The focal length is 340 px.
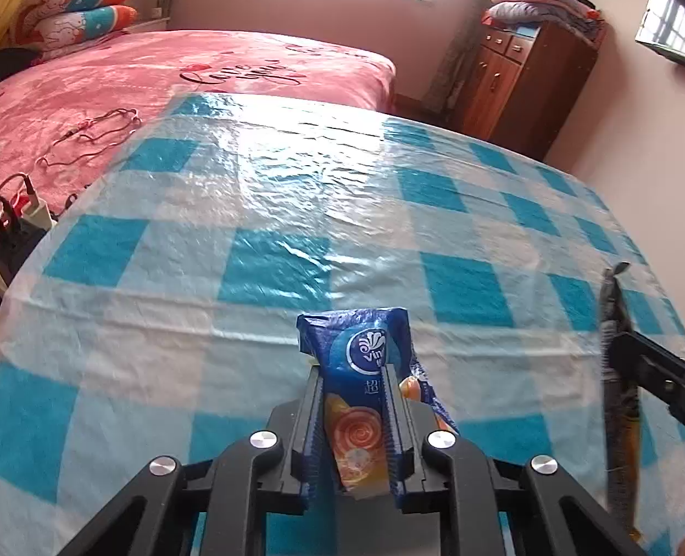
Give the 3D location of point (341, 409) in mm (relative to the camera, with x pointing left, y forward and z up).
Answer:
(0, 111, -46)

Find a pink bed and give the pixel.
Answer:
(83, 114)

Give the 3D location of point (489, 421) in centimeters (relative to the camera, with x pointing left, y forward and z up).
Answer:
(-7.0, 13.9, -6.8)

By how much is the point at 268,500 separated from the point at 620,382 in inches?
6.60

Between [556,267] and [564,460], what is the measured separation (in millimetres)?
165

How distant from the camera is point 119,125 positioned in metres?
0.451

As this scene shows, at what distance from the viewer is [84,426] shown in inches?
3.85

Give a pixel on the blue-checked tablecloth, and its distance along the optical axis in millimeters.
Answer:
(302, 218), 209 millimeters

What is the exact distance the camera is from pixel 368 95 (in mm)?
771

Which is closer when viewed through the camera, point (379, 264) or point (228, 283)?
point (228, 283)

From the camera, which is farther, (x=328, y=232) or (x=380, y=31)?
(x=380, y=31)

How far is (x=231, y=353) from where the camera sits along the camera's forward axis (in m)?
0.139

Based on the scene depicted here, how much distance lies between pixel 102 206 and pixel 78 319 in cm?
9.2

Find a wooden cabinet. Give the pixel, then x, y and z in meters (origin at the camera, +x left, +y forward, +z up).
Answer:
[523,76], at (-0.753, 1.087, 0.868)

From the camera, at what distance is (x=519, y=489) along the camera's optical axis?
60 millimetres

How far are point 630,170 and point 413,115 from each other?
5.273 feet

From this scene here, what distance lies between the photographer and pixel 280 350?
145 millimetres

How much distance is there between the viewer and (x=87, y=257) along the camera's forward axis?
153mm

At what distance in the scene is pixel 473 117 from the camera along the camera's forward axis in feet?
5.234

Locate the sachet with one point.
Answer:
(619, 416)
